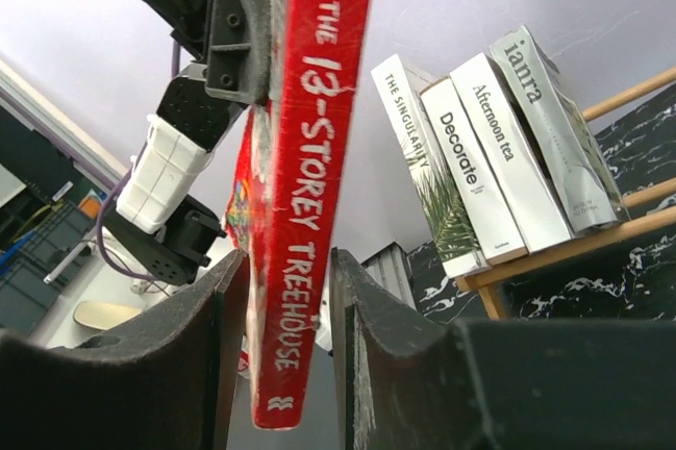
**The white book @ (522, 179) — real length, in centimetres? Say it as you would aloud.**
Twenty-two centimetres

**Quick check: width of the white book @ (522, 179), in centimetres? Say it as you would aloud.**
Five centimetres

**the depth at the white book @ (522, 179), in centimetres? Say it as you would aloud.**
Forty-six centimetres

